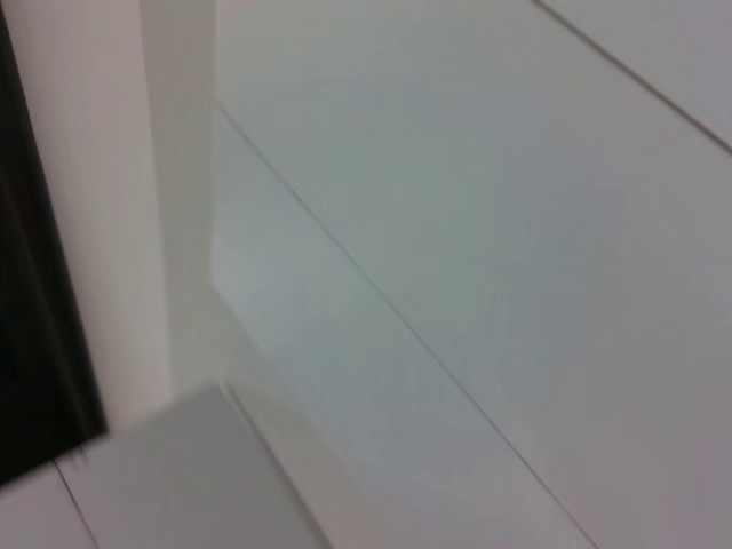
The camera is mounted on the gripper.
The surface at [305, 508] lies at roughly 1.089 m from the camera.
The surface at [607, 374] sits 0.474 m from the camera.
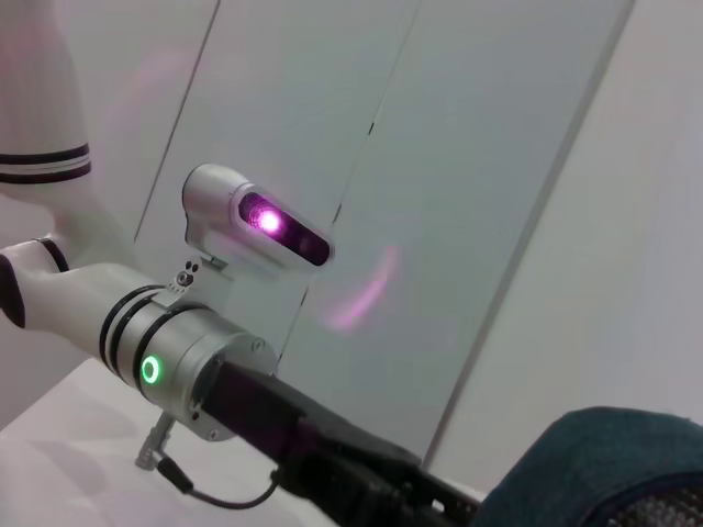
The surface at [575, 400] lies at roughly 0.741 m from the camera.
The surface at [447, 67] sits 0.943 m from the camera.
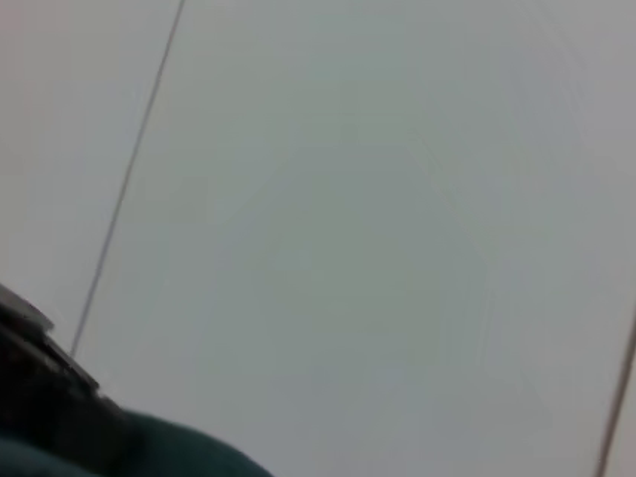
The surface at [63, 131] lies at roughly 0.586 m from the camera.
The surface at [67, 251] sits 0.564 m from the camera.
